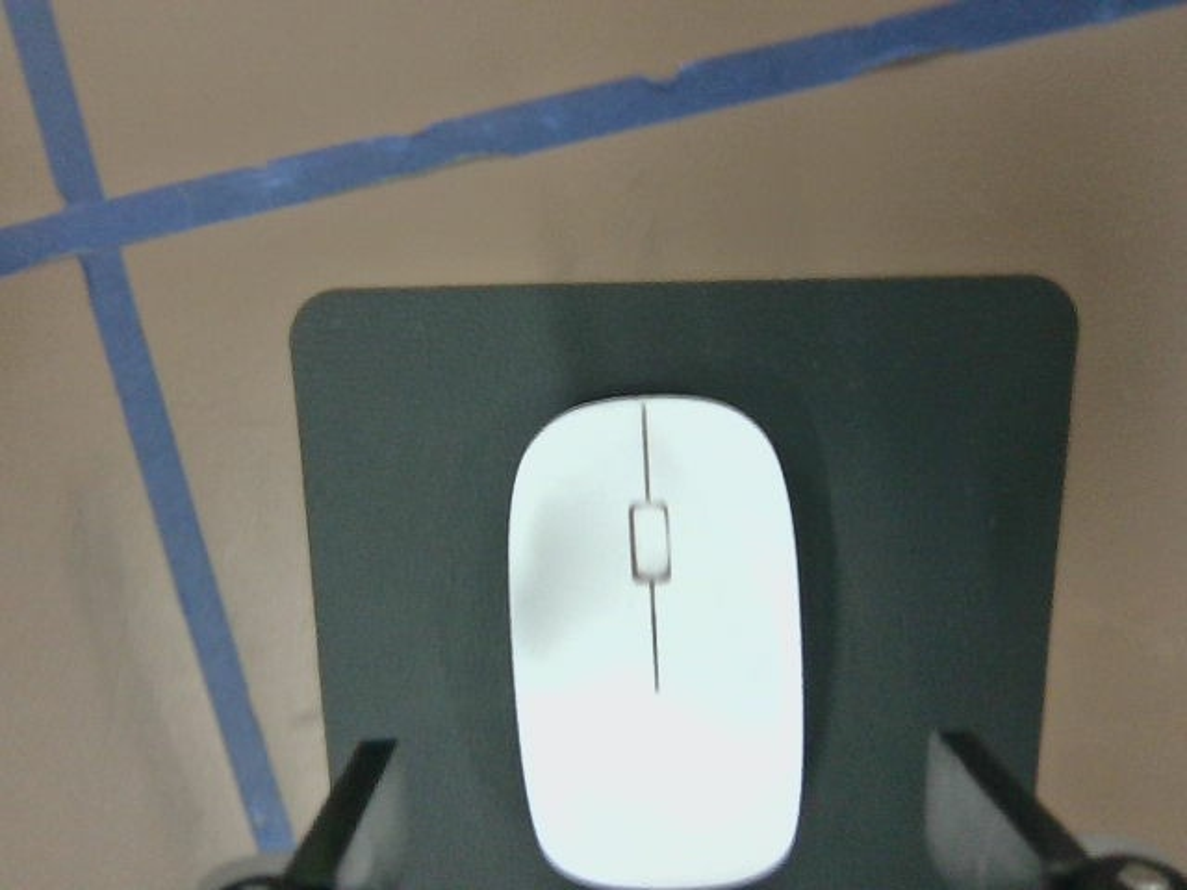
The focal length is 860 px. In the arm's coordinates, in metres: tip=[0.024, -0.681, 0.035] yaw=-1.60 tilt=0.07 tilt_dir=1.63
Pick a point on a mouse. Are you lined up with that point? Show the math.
Mouse: pixel (655, 651)
Spot straight below the gripper: (660, 711)
Gap right in the picture: about -0.001 m
Gap up in the picture: about 0.013 m
Picture right, in the arm's axes = (cos(yaw), sin(yaw)) = (cos(-1.60), sin(-1.60)) = (-0.029, -1.000)
Picture up, in the arm's axes = (-sin(yaw), cos(yaw)) = (1.000, -0.029)
Move = gap right * picture right + gap up * picture up = -0.001 * (-0.029, -1.000) + 0.013 * (1.000, -0.029) = (0.013, 0.001) m
New position = tip + move = (0.024, -0.681) + (0.013, 0.001) = (0.037, -0.680) m
Distance to move = sqrt(0.013^2 + 0.001^2) = 0.013 m
Lined up (within 0.02 m)? 0.013 < 0.02, so yes
